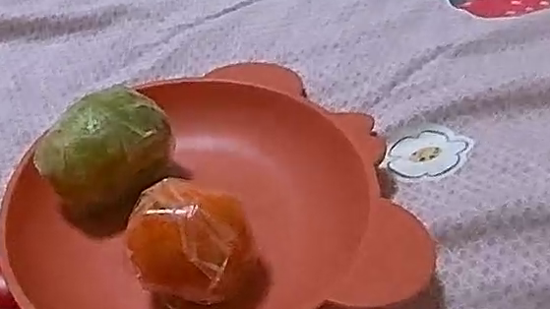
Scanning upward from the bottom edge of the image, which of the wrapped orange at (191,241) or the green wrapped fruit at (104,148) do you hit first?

the wrapped orange

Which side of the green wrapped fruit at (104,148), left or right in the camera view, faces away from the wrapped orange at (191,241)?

left

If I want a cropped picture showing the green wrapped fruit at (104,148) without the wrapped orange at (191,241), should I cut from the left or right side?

right

